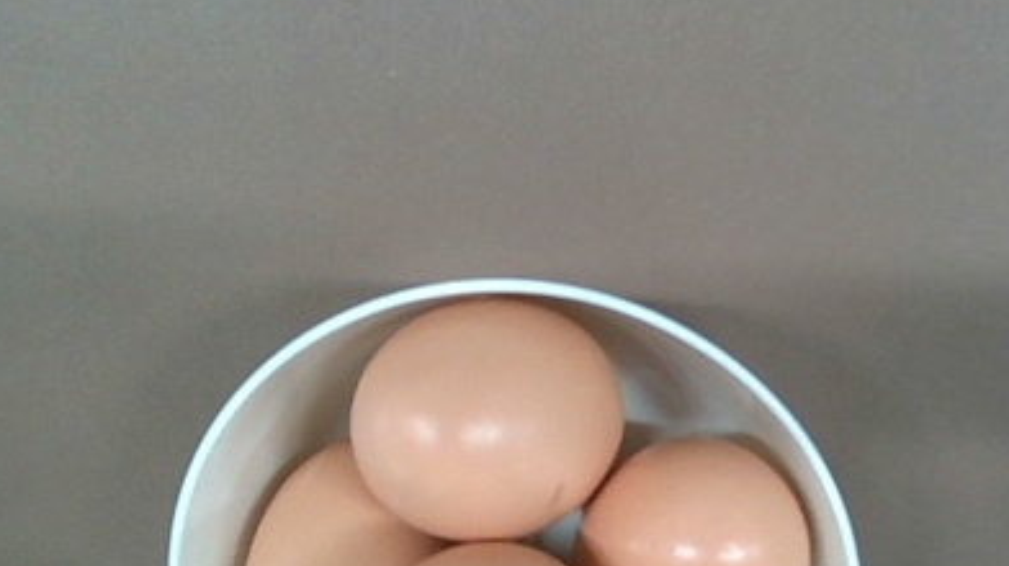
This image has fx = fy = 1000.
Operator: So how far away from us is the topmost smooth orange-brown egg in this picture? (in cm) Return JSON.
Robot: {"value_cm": 15.0}
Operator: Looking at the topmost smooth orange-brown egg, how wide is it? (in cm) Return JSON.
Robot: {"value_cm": 4.3}
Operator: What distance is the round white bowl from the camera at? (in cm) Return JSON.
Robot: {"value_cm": 17.0}
